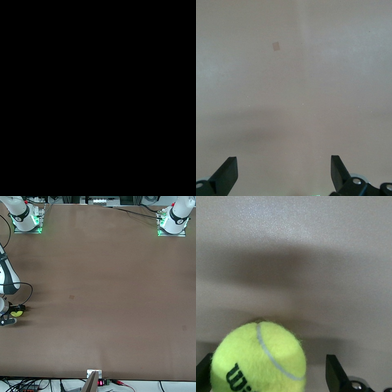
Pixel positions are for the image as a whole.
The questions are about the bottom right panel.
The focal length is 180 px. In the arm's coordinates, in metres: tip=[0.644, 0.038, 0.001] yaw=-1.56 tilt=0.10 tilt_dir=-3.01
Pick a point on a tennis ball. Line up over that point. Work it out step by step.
Tennis ball: at (258, 365)
Going straight down, the gripper lands at: (273, 359)
Gap right in the image: about -0.007 m
Gap up in the image: about 0.024 m (measured parallel to the ground, though from here the point appears below the landing spot)
Image right, in the arm's axes = (cos(yaw), sin(yaw)) = (cos(-1.56), sin(-1.56)) = (0.011, -1.000)
Image up, in the arm's axes = (-sin(yaw), cos(yaw)) = (1.000, 0.011)
Move = gap right * image right + gap up * image up = -0.007 * (0.011, -1.000) + 0.024 * (1.000, 0.011) = (0.024, 0.007) m
New position = tip + move = (0.644, 0.038) + (0.024, 0.007) = (0.668, 0.045) m
Distance to move = sqrt(0.024^2 + 0.007^2) = 0.025 m
Lined up already (within 0.02 m)? 0.025 >= 0.02, so no
